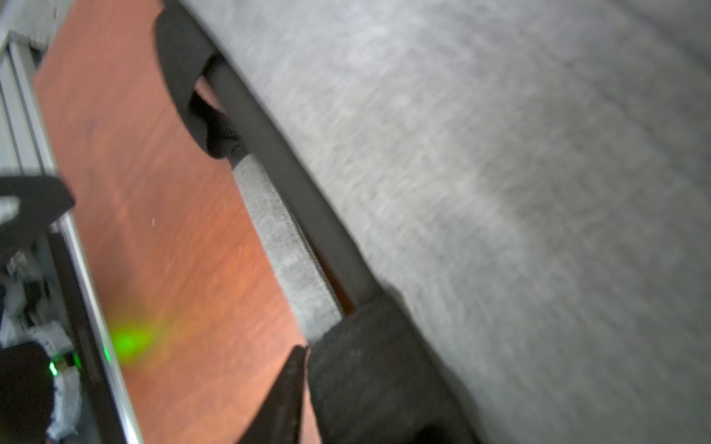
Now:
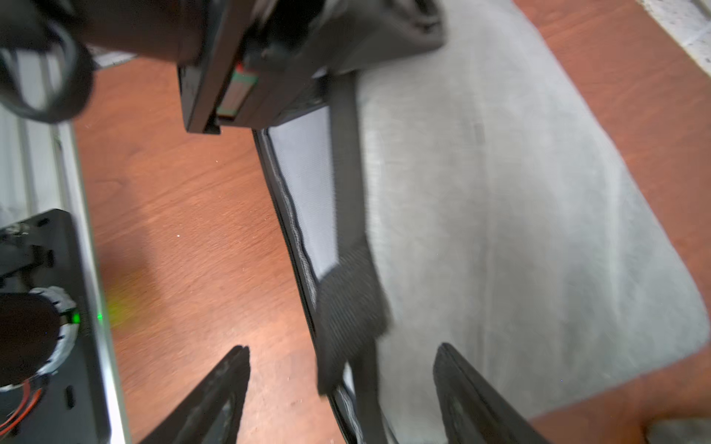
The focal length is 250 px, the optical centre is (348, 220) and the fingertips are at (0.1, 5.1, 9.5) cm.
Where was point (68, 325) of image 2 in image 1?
[60, 372]
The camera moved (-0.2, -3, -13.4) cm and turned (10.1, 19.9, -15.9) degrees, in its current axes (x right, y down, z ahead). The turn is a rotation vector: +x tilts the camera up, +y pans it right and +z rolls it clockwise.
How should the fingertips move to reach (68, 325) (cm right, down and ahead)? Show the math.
In image 1: (60, 372)
Lens distortion: small
Without the rotation = (60, 372) rotated by (-10.1, -19.9, 15.9) degrees = (-536, 424)
Parallax in x = -536 - 68 = -604 px
Pixels from centre = -536 - 348 = -884 px
Depth = (focal length * move right - pixels from centre * move ahead) / parallax = (250 * (-0.2) - (-884) * (-13.4)) / (-604) = (-50 - 11845.6) / (-604) = -11895.6 / (-604) = 19.7 cm
Right of the camera ~ -22.2 cm
Down from the camera ~ 7.8 cm
Offset = (right, down, depth) - fingertips = (-22.2, 7.8, 19.7) - (0.1, 5.1, 9.5) = (-22.3, 2.7, 10.2) cm
Between the fingers? no
